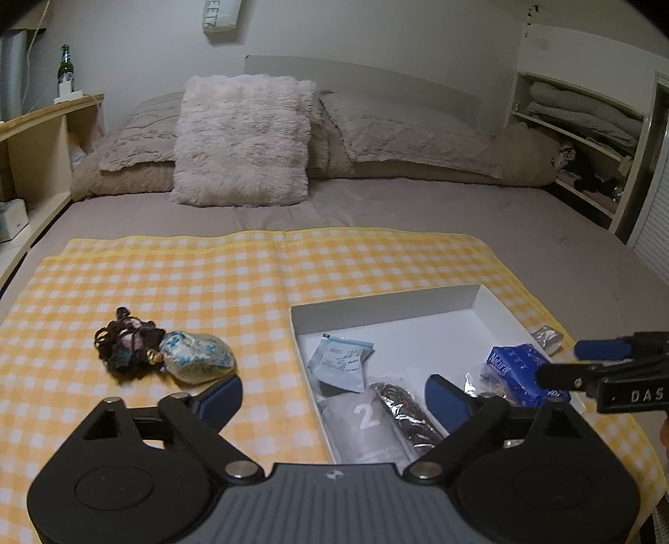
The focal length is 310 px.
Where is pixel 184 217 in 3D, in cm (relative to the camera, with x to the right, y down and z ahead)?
(-35.0, -20.8, 65.3)

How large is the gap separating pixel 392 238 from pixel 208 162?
471 mm

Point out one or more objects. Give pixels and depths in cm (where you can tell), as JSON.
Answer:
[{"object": "yellow checked cloth", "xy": [188, 284], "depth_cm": 47.0}, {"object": "floral pouch", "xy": [196, 362], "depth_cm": 31.6}, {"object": "blue pack", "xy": [518, 368], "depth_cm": 31.4}, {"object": "blue-and-white zip pouch", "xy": [340, 362], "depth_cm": 36.4}, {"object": "fluffy cushion", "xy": [242, 142], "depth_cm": 64.7}, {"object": "green bottle", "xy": [65, 69]}]

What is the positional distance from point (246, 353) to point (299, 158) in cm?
54.4

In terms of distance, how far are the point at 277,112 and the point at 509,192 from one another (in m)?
0.969

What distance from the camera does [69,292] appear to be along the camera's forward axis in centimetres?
38.6

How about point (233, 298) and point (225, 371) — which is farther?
point (233, 298)

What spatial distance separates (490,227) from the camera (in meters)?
0.791

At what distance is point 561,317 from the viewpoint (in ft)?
1.668

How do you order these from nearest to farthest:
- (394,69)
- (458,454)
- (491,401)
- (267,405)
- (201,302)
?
(458,454), (491,401), (267,405), (201,302), (394,69)

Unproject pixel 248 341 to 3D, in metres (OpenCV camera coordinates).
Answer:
(-0.111, 0.046, 0.399)

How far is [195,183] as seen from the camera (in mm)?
668

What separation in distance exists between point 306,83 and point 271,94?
0.378ft

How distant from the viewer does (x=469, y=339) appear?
43.8cm

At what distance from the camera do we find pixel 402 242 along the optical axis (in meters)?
0.641

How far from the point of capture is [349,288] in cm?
50.7

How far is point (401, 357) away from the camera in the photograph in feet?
1.310

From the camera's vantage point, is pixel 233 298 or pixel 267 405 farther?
pixel 233 298
